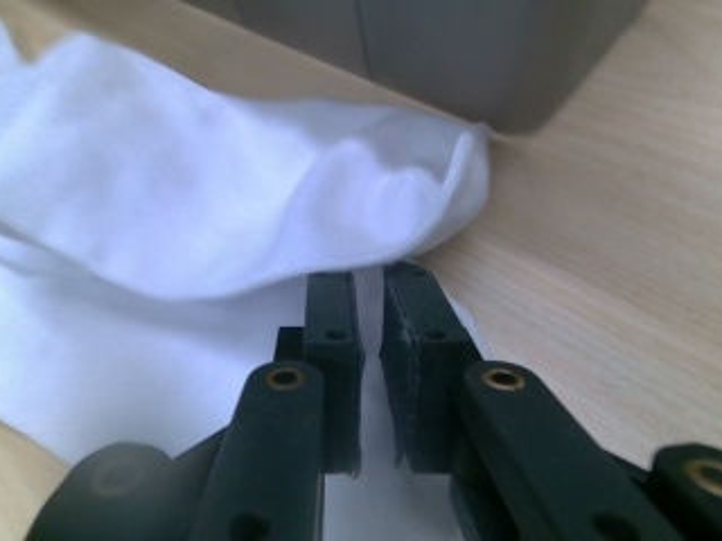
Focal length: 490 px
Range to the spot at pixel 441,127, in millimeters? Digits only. 143
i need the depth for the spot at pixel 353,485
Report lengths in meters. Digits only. 0.102
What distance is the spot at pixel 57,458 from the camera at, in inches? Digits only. 4.0
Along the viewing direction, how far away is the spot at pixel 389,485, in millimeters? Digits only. 102
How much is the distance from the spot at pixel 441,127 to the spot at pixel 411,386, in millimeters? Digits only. 89
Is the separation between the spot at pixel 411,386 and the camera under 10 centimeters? yes
